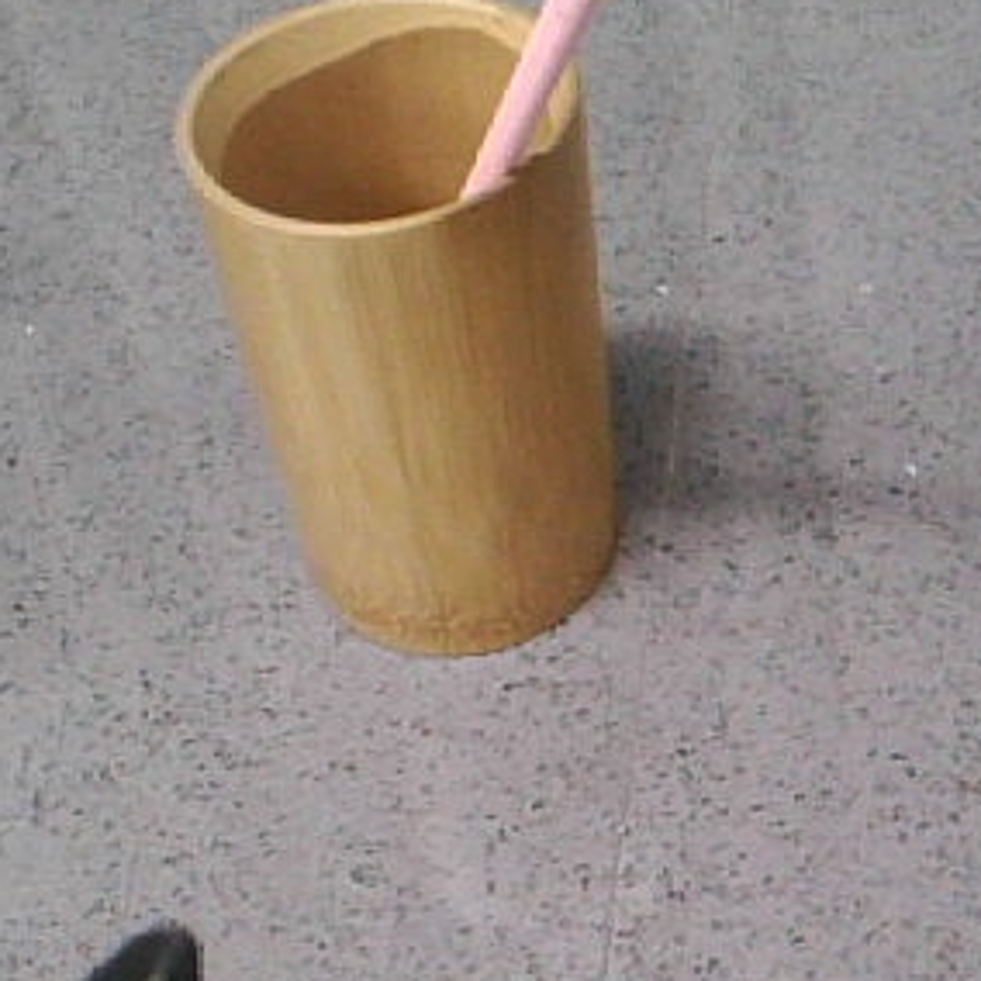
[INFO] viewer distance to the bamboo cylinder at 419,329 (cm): 32.5
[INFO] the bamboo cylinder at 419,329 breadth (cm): 7.4
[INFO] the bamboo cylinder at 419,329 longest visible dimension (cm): 14.6
